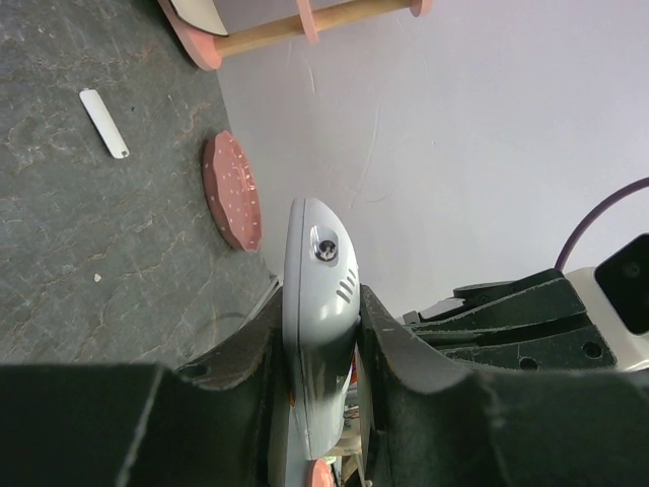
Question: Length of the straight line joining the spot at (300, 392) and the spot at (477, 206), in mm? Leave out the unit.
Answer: 751

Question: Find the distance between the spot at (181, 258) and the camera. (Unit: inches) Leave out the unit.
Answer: 17.7

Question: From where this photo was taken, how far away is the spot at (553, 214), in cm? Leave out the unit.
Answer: 77.7

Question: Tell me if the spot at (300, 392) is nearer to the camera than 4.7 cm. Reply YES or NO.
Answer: NO

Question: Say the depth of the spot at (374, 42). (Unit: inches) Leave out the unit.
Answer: 28.2

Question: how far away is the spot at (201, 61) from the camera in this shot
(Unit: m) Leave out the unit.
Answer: 0.579

